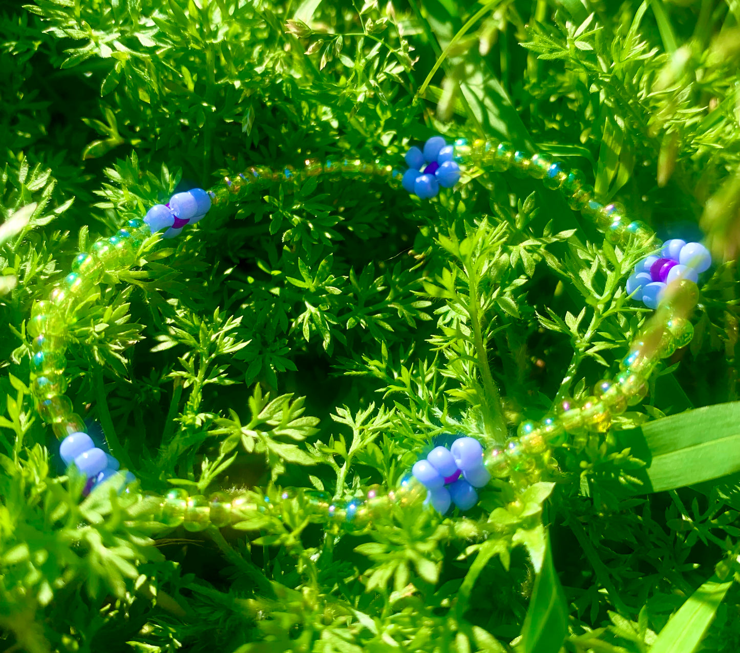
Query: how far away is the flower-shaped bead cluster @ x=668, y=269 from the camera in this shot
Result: About 10.7 cm.
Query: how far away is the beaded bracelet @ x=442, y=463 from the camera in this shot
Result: About 9.6 cm.
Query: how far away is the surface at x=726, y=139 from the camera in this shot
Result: About 11.2 cm.
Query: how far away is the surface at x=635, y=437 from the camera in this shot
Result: About 10.0 cm.
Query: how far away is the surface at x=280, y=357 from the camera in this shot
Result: About 10.9 cm.
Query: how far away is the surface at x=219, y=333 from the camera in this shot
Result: About 10.7 cm.
